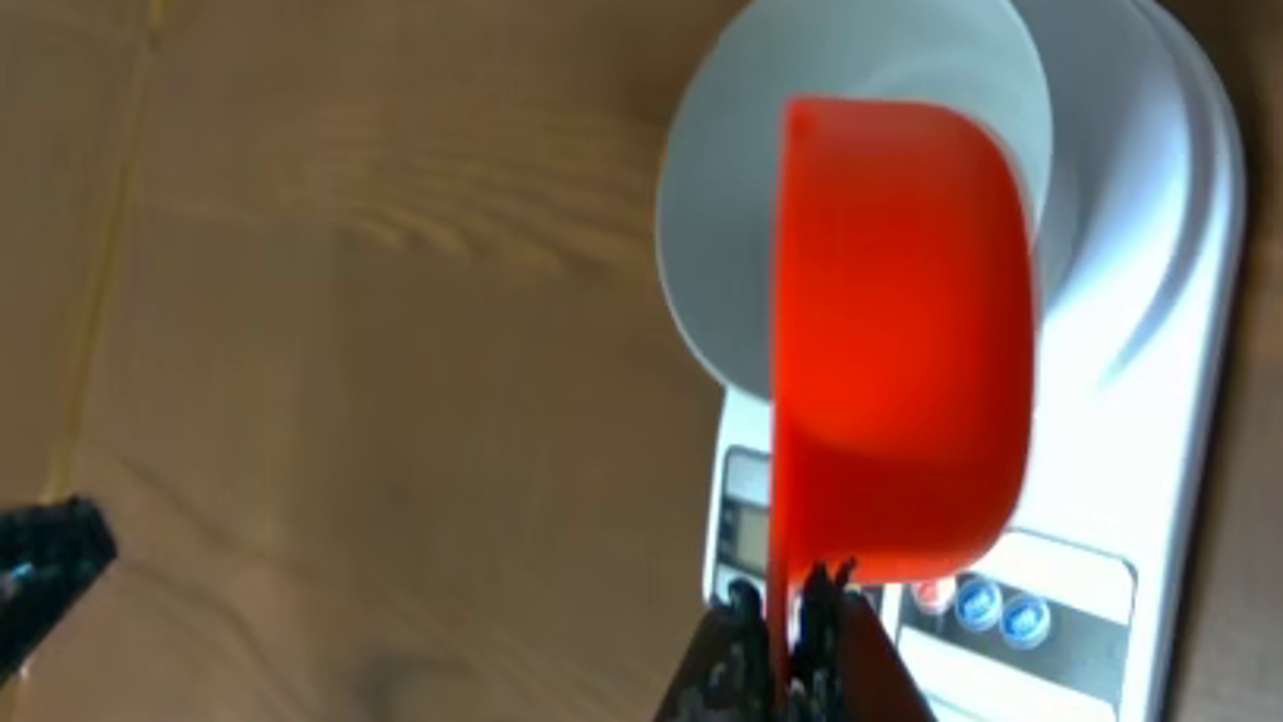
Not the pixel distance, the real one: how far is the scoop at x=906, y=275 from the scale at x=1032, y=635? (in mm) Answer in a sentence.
It comes to 199 mm.
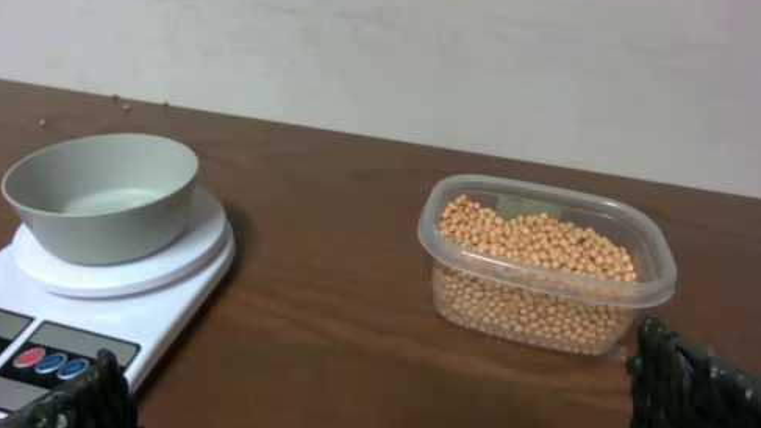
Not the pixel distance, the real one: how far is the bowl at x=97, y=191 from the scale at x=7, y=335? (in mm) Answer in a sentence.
It comes to 127 mm.
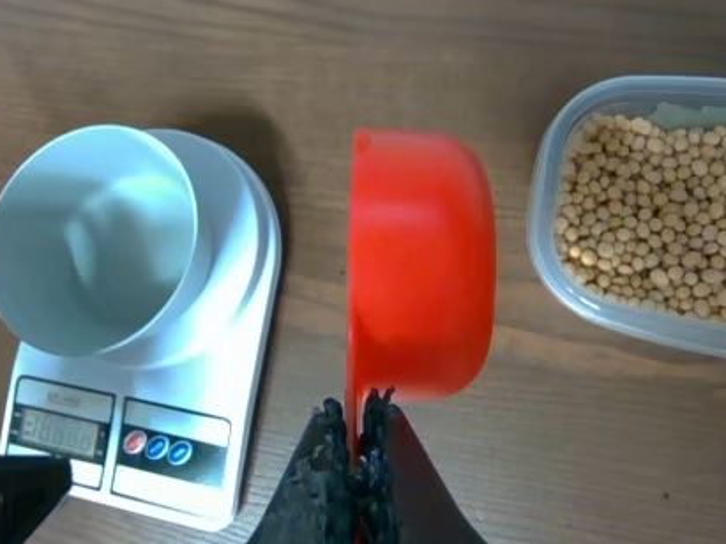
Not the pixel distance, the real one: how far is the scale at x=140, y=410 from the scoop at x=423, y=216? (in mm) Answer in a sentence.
It comes to 275 mm.
